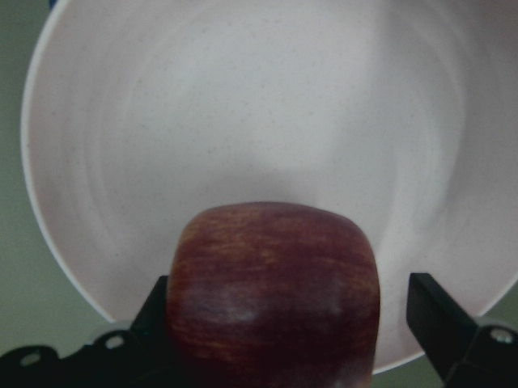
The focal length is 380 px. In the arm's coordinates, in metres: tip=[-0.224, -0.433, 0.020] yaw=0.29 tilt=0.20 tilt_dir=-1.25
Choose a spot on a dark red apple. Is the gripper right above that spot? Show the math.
Dark red apple: pixel (273, 286)
Where the gripper would land: (290, 256)
Offset right in the image ~ -0.008 m
Offset up in the image ~ 0.034 m (measured in the arm's xy plane; from this camera angle, the point appears below the landing spot)
Image right, in the arm's axes = (cos(yaw), sin(yaw)) = (cos(0.29), sin(0.29)) = (0.958, 0.286)
Image up, in the arm's axes = (-sin(yaw), cos(yaw)) = (-0.286, 0.958)
Move = offset right * image right + offset up * image up = -0.008 * (0.958, 0.286) + 0.034 * (-0.286, 0.958) = (-0.017, 0.030) m
New position = tip + move = (-0.224, -0.433) + (-0.017, 0.030) = (-0.241, -0.403) m
Length of the move = sqrt((-0.017)**2 + 0.030**2) = 0.034 m
Lined up (within 0.02 m)? 0.034 >= 0.02, so no
